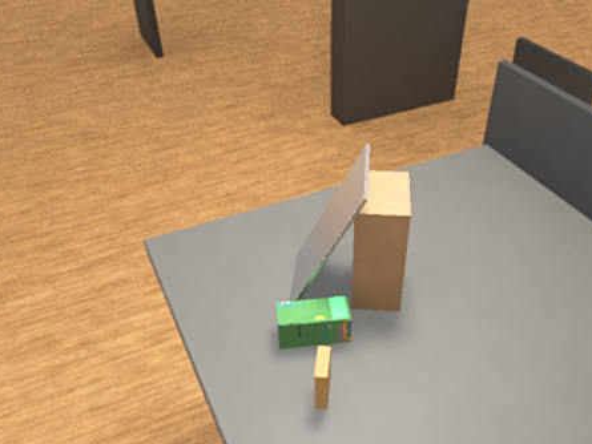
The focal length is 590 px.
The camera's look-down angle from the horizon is 37 degrees.
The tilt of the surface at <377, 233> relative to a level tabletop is 90 degrees.
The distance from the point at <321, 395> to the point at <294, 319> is 12.1cm.
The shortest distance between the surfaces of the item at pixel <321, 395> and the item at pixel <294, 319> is 5.8cm.
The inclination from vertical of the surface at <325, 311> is 90 degrees.
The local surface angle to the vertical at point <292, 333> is 0 degrees.
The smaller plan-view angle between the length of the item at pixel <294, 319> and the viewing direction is 87 degrees.
